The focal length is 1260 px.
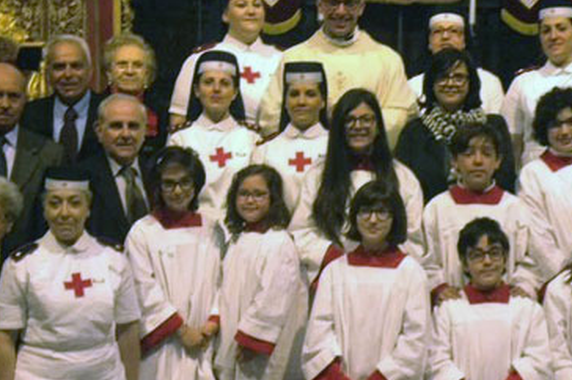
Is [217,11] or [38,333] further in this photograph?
[217,11]

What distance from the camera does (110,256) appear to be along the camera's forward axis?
4595 millimetres

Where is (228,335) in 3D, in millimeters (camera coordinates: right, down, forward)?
(-229, 579, 4994)

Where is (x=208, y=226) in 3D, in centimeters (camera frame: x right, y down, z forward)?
(-31, 15, 506)

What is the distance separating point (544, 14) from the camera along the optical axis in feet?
19.6

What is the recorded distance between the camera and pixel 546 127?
17.0 ft

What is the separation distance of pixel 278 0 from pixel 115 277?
4.75 metres

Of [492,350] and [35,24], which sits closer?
[492,350]

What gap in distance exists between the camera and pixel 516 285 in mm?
4815

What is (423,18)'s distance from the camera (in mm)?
9599

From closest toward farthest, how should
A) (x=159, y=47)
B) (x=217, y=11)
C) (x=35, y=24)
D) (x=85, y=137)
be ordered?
(x=85, y=137) < (x=217, y=11) < (x=35, y=24) < (x=159, y=47)

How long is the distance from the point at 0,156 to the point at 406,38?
512 cm

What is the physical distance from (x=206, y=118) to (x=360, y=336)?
1345mm

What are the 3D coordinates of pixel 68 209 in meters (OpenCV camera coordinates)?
(-0.78, 0.07, 4.51)

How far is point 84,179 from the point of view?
14.9ft

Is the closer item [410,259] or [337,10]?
[410,259]

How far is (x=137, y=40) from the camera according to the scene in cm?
588

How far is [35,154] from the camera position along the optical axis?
503 centimetres

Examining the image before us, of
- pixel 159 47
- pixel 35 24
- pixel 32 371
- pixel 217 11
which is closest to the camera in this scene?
pixel 32 371

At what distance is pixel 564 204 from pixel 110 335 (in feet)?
6.27

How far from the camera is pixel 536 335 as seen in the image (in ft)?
15.1

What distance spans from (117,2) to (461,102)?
323cm

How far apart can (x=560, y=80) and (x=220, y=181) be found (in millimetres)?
1677
